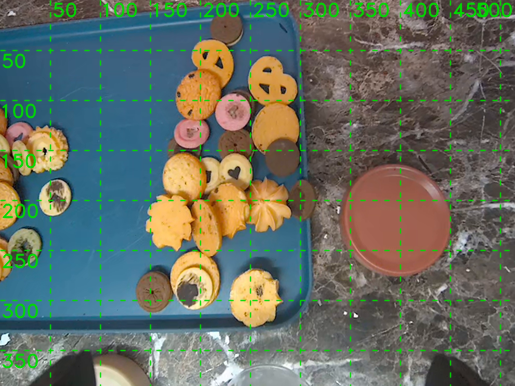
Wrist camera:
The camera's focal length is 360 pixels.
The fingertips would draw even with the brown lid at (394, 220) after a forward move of 17.1 centimeters.
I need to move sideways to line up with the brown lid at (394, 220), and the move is 10.3 centimeters to the right.
